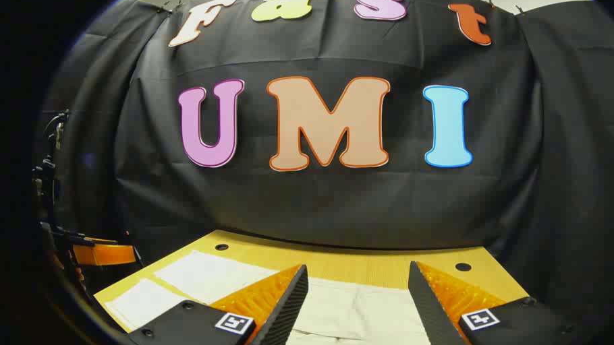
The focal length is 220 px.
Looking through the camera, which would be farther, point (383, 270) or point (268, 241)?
point (268, 241)

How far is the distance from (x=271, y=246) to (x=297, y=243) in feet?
0.317

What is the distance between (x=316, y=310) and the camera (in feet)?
1.271

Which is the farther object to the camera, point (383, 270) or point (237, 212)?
point (237, 212)

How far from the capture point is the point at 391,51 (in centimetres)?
58.9

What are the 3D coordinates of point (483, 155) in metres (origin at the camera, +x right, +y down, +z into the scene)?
(0.571, -0.066, 0.542)

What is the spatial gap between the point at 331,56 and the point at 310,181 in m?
0.473

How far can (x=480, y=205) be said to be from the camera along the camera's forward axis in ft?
1.837

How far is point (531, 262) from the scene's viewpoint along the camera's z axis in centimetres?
43.1

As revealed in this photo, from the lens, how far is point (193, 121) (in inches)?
28.52

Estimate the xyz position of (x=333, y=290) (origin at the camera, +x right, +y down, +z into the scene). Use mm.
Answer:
(49, 326, 457)

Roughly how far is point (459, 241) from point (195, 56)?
4.366 ft

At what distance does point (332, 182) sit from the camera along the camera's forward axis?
0.669 metres

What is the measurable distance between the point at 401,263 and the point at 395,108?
0.552 metres

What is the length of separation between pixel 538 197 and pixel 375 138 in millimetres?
723

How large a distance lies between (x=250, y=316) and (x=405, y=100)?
2.289 feet

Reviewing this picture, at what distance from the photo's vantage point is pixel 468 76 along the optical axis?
0.532 metres

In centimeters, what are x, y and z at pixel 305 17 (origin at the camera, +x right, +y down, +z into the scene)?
(-5.3, -66.4, 63.0)

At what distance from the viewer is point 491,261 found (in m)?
0.453

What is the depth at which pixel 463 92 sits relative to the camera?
54.1 centimetres
